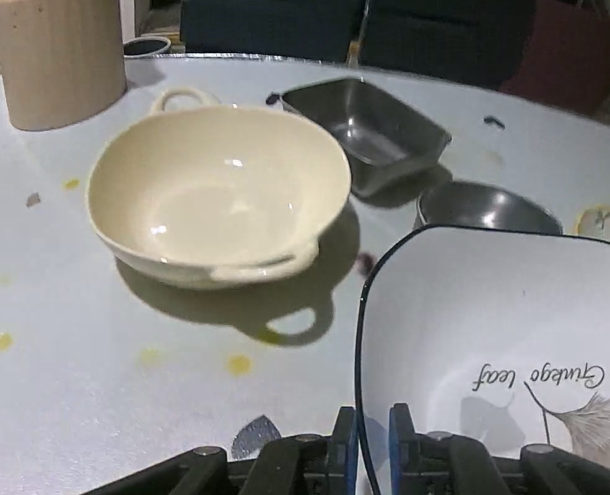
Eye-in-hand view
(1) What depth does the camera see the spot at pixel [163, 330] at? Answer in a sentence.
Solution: The camera is 27.3 cm from the spot at pixel [163, 330].
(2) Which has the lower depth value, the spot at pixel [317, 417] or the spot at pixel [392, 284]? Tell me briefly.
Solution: the spot at pixel [392, 284]
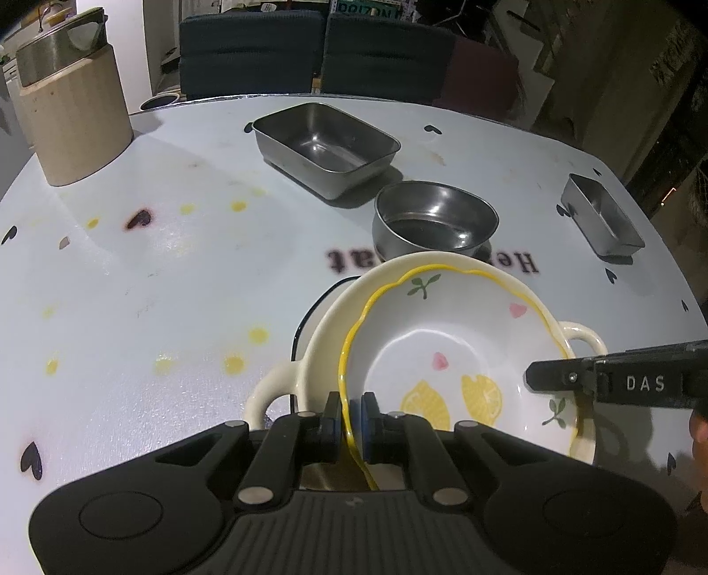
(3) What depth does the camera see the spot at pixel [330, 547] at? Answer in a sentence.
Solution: The camera is 4.7 cm from the spot at pixel [330, 547].
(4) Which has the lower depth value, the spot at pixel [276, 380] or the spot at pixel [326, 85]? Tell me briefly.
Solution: the spot at pixel [276, 380]
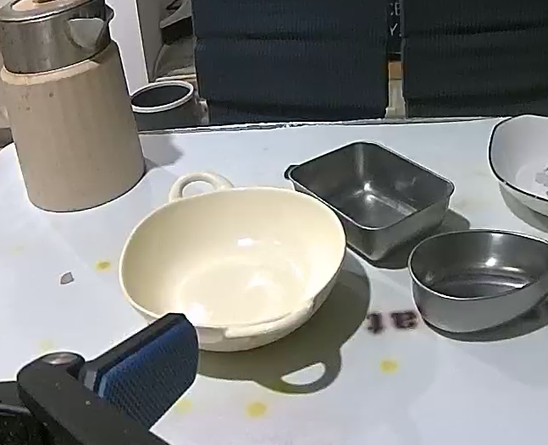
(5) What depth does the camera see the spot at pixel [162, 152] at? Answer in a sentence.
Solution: The camera is 75.9 cm from the spot at pixel [162, 152].
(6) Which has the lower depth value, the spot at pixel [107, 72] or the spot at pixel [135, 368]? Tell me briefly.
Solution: the spot at pixel [135, 368]
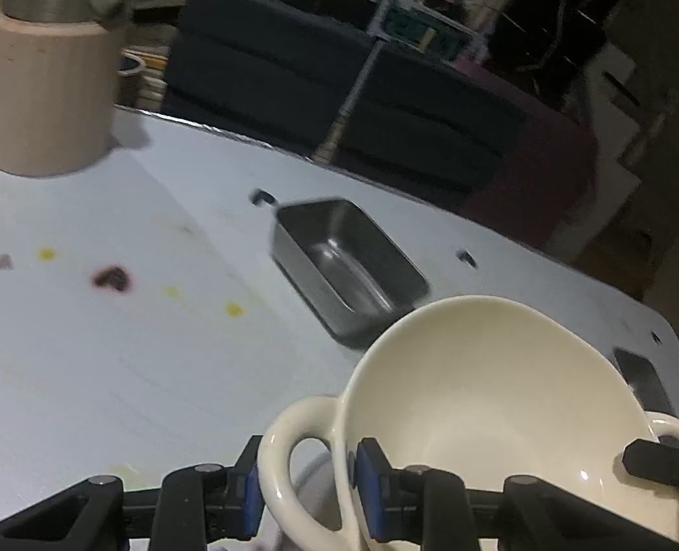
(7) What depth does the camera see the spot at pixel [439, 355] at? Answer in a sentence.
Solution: The camera is 20.0 cm from the spot at pixel [439, 355].
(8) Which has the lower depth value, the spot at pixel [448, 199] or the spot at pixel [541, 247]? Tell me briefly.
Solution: the spot at pixel [448, 199]
